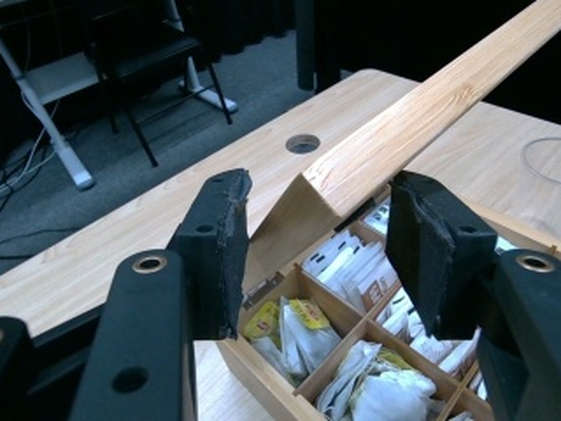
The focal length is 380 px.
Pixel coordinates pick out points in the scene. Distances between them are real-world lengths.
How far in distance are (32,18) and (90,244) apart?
5.218 ft

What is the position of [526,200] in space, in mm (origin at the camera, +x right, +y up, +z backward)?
(222, 9, -334)

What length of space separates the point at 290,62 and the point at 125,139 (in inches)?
42.55

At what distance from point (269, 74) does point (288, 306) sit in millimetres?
2100

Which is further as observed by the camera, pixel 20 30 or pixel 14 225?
pixel 20 30

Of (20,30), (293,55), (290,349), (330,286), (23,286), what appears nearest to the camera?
(290,349)

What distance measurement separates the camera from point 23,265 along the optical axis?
0.43 m

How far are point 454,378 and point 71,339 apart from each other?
23.2cm

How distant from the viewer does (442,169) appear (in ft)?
1.54

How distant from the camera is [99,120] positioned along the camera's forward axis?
6.653 ft

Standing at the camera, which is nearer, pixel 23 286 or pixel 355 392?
pixel 355 392

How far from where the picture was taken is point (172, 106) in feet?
6.63

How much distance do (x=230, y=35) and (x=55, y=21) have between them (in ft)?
3.40

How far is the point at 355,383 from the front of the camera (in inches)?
9.15

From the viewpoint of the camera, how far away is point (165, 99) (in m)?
2.10

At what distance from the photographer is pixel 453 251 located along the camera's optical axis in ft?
0.25

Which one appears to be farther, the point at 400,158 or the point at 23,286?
the point at 23,286

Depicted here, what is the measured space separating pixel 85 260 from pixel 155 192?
12.2 cm

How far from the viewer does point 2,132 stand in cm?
175.0

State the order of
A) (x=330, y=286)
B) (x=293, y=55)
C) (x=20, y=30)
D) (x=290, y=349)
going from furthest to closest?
(x=293, y=55)
(x=20, y=30)
(x=330, y=286)
(x=290, y=349)

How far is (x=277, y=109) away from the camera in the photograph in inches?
74.65

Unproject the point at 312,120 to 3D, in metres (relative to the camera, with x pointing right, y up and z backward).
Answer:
(0.050, 0.139, -0.584)

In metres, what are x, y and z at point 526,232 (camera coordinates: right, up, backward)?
(0.193, -0.017, -0.290)
